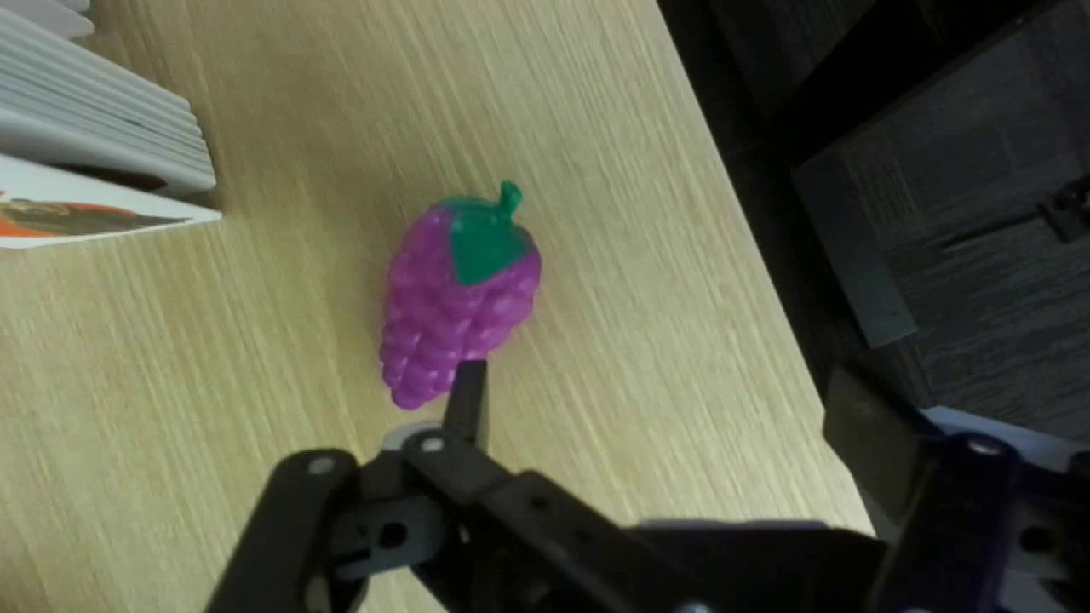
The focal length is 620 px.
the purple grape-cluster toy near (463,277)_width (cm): 4.6
